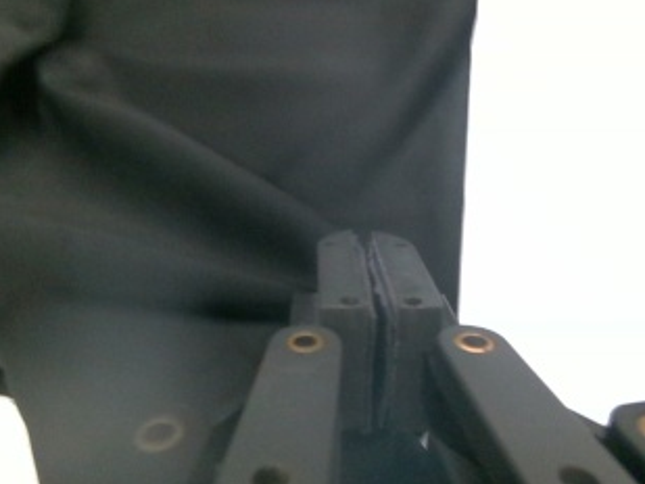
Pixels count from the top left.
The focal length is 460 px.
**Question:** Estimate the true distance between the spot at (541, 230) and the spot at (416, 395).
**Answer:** approx 0.084 meters

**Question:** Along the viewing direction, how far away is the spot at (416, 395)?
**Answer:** The spot at (416, 395) sits about 0.083 meters away.

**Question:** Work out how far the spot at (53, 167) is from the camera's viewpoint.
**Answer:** About 0.149 meters.

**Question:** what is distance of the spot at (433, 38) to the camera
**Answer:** The camera is 0.182 meters from the spot at (433, 38).

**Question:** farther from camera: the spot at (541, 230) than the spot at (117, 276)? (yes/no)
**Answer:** yes

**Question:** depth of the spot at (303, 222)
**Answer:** It's 0.127 meters away.

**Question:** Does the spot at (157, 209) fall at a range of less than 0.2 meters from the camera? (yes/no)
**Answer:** yes

